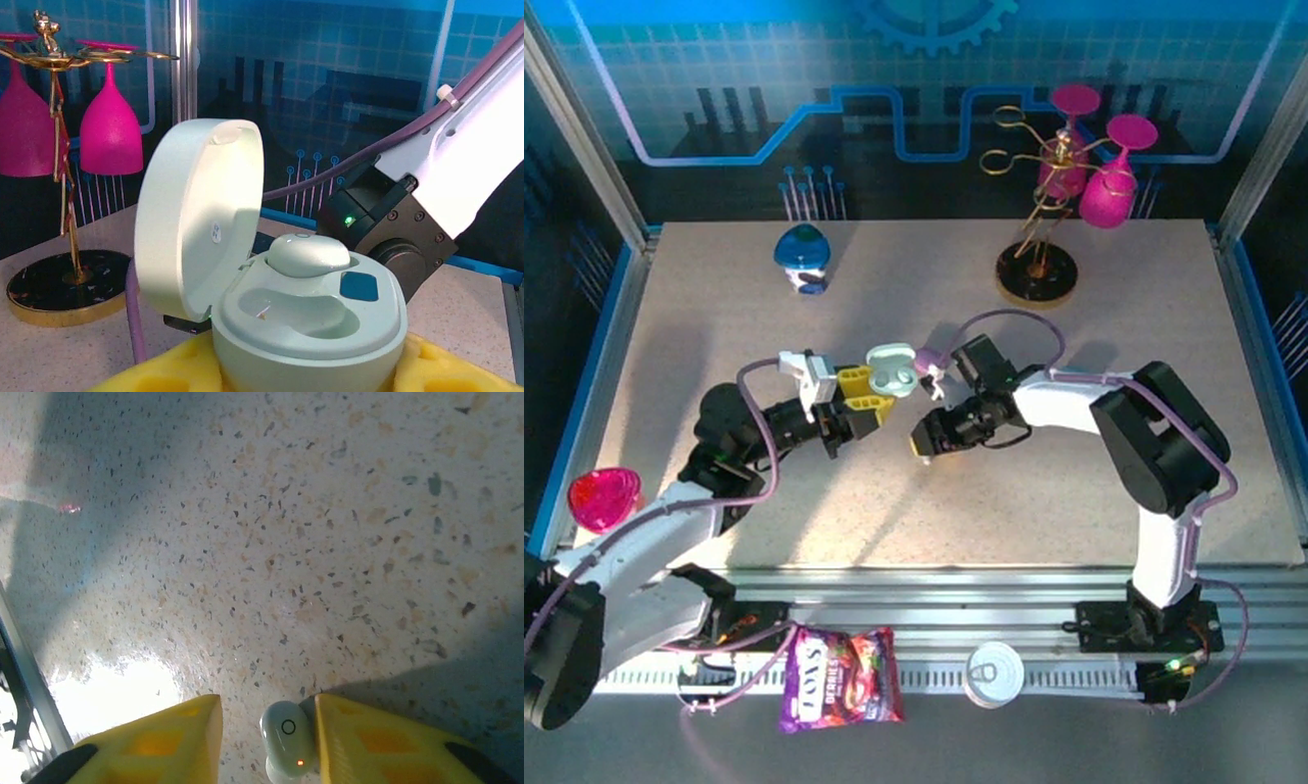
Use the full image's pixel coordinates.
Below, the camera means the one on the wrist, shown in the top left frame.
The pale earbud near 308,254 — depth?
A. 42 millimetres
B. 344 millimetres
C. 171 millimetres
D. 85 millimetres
D
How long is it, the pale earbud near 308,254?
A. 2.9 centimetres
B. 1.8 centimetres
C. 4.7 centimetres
B
